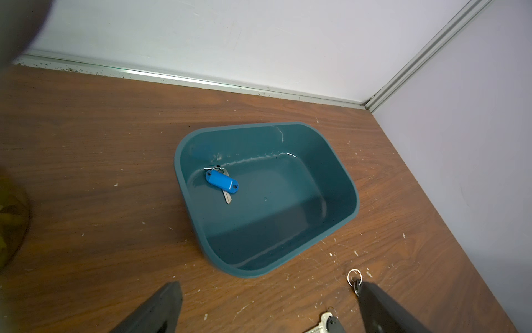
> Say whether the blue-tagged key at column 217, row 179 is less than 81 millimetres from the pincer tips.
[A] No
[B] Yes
[A]
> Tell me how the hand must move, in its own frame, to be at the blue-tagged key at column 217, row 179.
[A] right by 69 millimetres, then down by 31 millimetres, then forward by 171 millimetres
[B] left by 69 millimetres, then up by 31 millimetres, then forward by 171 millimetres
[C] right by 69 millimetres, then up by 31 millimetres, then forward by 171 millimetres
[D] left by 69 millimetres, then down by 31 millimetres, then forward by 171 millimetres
[D]
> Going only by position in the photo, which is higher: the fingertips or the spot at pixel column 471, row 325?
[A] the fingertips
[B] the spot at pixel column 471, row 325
[A]
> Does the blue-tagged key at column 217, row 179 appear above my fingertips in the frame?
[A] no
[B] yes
[B]
